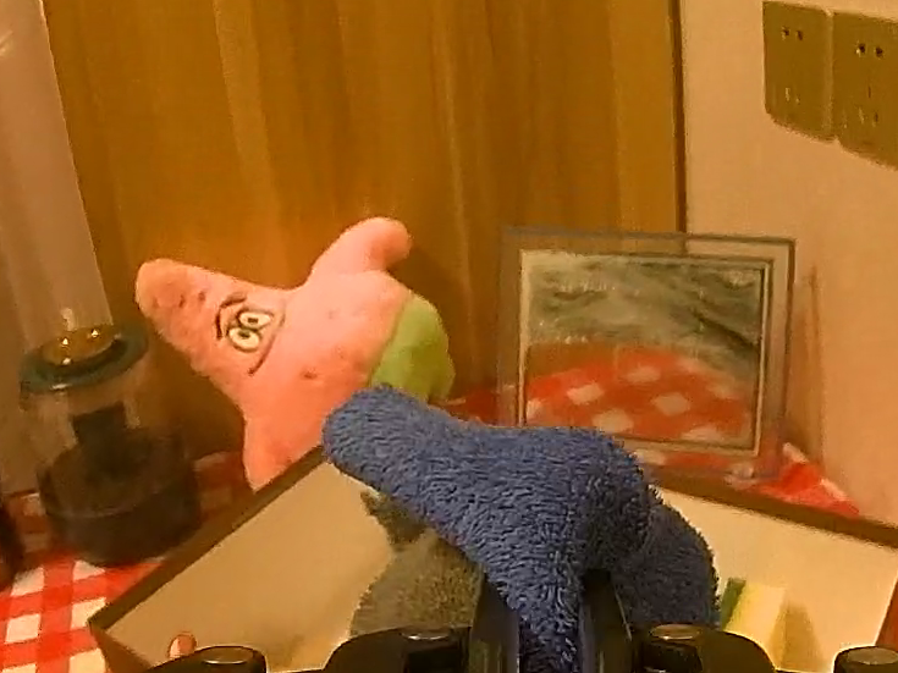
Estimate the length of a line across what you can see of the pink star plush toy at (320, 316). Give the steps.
Real span: about 16.4 cm
Endpoints: (202, 375), (397, 279)
Apparent span = sqrt((397 - 202)^2 + (375 - 279)^2) = 217 px
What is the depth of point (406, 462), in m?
0.133
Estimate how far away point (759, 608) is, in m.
0.448
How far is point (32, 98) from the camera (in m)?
1.253
